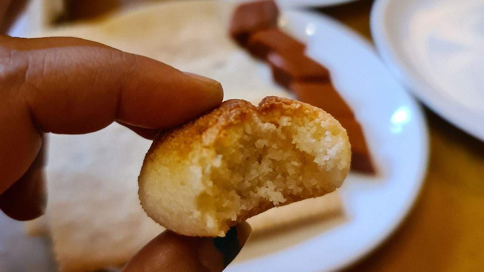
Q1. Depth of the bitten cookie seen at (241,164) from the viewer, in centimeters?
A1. about 10.8 centimeters

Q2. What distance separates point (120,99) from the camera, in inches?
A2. about 4.6 inches

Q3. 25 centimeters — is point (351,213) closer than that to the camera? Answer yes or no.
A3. yes

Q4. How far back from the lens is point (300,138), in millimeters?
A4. about 110 millimeters

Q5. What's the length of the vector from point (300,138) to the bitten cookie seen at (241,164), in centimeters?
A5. about 1.3 centimeters

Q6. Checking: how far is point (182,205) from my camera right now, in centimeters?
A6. about 10.4 centimeters

